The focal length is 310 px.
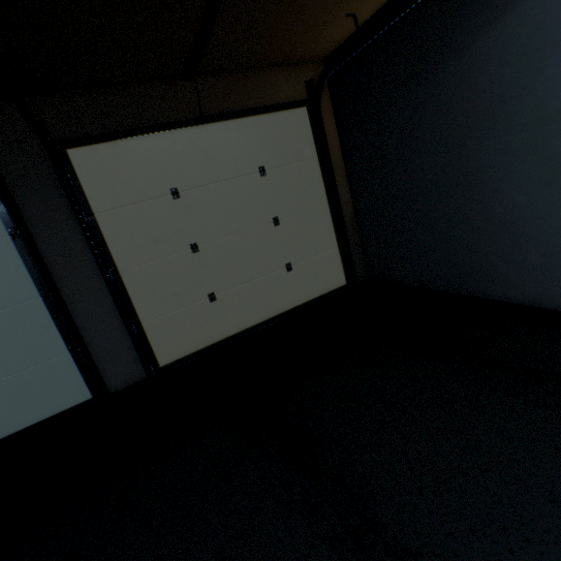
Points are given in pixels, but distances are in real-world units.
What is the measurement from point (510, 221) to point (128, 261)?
306 centimetres

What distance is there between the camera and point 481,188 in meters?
2.36

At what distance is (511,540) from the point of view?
3.39 ft

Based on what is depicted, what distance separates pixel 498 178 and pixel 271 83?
2.24 metres

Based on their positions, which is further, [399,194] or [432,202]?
[399,194]

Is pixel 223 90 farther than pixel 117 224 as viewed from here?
Yes

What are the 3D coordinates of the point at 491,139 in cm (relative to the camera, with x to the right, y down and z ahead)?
(147, -99, 218)

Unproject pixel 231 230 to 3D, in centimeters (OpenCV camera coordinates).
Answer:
(-49, -50, 310)

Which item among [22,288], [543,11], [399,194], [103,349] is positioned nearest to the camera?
[543,11]

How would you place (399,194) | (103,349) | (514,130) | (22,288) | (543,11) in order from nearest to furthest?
(543,11) → (514,130) → (22,288) → (103,349) → (399,194)

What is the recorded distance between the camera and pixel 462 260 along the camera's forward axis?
2699 mm

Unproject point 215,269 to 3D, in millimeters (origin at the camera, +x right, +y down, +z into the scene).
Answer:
(-646, -107, 3082)

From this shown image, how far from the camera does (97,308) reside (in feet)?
8.87

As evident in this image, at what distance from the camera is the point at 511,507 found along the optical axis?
3.70 feet

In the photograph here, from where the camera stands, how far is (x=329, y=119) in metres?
3.45

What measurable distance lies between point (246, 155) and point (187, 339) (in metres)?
1.91

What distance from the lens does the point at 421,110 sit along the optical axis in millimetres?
2552

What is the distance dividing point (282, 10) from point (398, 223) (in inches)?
80.0

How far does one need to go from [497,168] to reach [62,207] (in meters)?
3.32

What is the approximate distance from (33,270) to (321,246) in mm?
2696

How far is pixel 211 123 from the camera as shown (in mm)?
2897

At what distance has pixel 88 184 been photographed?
2544 millimetres

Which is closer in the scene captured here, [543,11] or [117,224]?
[543,11]
